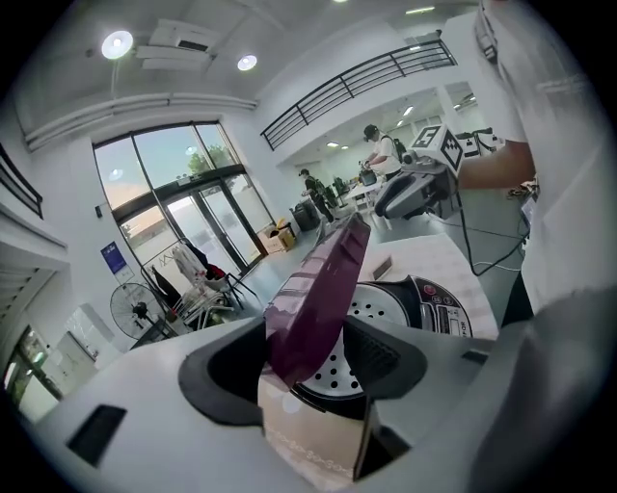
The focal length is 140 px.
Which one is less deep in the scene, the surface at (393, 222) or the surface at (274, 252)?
the surface at (393, 222)

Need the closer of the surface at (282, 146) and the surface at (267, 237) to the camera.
the surface at (267, 237)

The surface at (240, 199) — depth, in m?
3.79 m

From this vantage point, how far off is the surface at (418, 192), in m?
0.19 m

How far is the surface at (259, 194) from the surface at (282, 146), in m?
1.90 m

